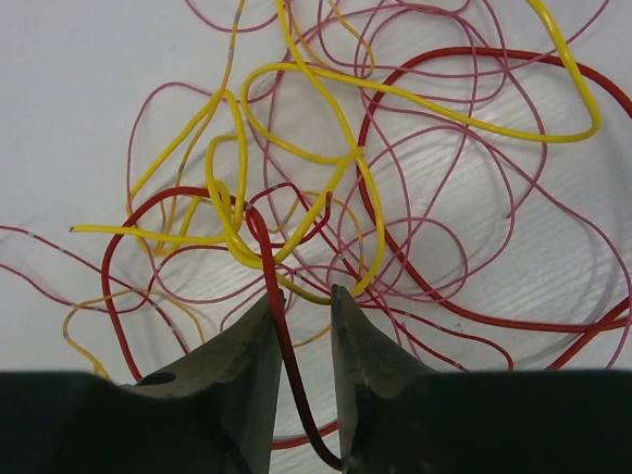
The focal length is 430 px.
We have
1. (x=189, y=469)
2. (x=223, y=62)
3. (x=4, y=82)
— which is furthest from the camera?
(x=4, y=82)

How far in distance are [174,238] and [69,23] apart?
12.4 centimetres

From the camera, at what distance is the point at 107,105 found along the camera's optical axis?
21.4 cm

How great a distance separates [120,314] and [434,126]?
0.578ft

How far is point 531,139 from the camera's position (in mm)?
175

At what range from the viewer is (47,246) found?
0.735 feet

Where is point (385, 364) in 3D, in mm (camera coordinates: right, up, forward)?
(13, -24, 81)

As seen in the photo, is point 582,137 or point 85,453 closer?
point 85,453

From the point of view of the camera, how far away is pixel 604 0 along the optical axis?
170 mm

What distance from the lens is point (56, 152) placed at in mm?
220

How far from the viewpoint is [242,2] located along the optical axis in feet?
0.649

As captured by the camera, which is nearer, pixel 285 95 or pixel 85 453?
pixel 85 453

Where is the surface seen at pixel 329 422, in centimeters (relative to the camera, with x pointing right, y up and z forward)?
(0.6, -8.7, 19.9)

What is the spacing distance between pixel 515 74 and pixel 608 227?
0.243ft

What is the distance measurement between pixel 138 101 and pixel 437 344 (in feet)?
0.595

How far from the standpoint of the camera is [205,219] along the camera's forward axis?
20.6cm

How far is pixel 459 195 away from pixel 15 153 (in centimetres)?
22.4

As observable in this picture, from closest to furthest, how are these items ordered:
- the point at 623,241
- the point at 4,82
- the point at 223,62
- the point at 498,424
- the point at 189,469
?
1. the point at 498,424
2. the point at 189,469
3. the point at 623,241
4. the point at 223,62
5. the point at 4,82

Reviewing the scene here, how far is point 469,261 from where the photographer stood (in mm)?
184

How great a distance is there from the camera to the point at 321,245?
19.5 centimetres

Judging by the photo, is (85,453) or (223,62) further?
(223,62)

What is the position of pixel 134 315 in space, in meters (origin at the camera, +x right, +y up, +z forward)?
(-0.091, -0.040, 0.216)

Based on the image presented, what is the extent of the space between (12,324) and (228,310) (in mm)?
125
